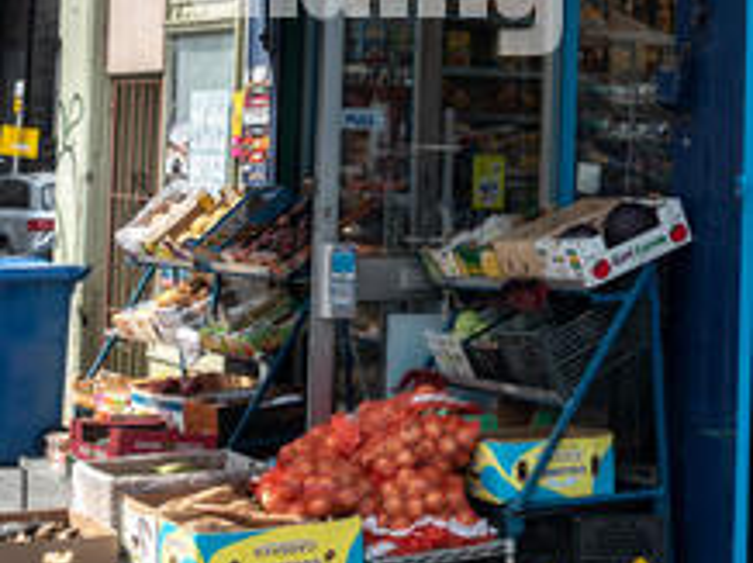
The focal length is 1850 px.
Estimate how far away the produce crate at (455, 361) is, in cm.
752.7
